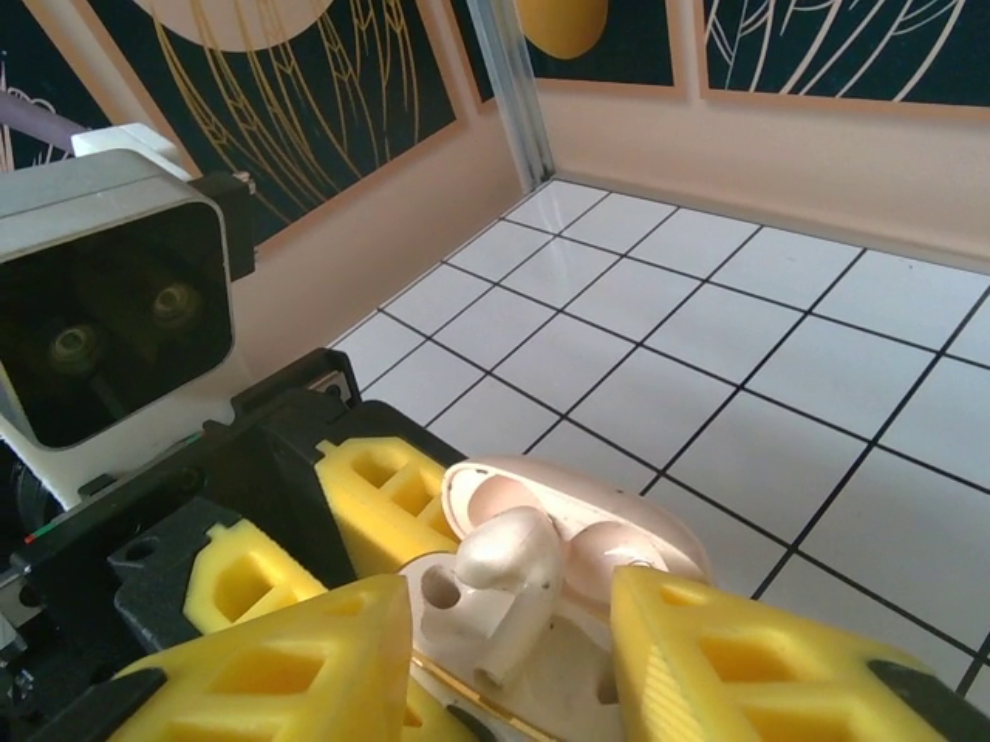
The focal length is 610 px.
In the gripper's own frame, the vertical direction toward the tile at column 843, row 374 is down.
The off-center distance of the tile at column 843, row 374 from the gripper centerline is 260 mm right.
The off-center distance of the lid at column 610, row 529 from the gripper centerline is 17 mm right.
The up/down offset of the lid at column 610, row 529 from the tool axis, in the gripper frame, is 5 mm up.
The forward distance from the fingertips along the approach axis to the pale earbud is 12 mm.
